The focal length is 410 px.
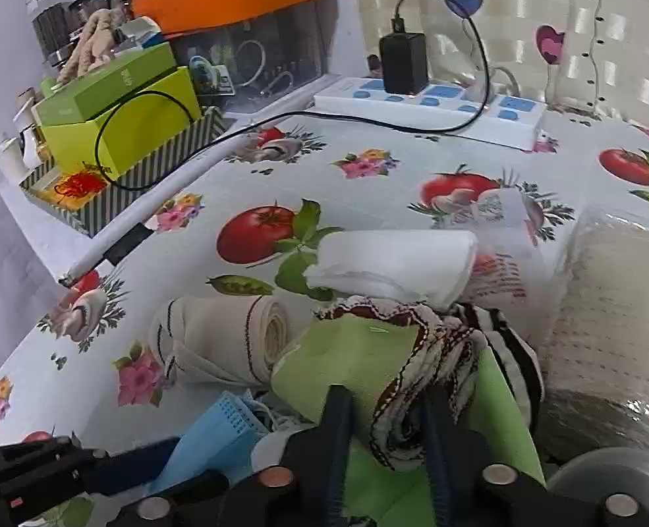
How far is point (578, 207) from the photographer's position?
27.2 centimetres

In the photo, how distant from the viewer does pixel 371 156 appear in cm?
37.3

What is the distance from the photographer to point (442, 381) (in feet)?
0.374

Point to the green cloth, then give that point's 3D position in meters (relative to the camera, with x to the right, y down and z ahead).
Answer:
(345, 362), at (0.007, 0.033, 0.134)

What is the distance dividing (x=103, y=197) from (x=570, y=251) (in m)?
0.427

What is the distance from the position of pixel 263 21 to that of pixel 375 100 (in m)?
0.227

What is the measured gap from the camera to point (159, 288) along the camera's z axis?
0.979ft

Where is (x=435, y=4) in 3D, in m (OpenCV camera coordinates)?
(0.120, -0.317, 0.405)

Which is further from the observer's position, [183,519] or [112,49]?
[112,49]

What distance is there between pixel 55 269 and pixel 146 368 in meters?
0.228

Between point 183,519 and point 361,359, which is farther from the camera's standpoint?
point 361,359

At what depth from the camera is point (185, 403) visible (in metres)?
0.219

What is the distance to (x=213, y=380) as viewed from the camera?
0.204 metres

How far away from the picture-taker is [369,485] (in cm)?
13.0

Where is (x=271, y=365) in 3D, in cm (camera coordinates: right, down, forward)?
(-2.7, 5.0, 19.3)

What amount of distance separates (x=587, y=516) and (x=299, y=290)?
221 mm

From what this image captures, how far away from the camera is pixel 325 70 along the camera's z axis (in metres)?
0.617

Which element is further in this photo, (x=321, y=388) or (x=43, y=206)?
(x=43, y=206)
